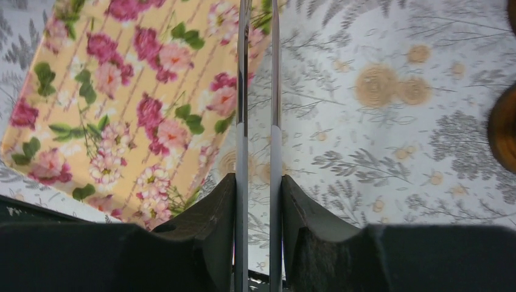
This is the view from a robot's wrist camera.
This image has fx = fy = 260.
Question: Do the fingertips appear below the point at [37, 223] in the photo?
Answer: No.

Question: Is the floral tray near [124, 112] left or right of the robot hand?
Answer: Left.

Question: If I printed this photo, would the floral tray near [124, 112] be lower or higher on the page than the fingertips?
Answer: Higher.

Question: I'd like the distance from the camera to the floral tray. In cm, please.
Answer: Approximately 28.1 centimetres.

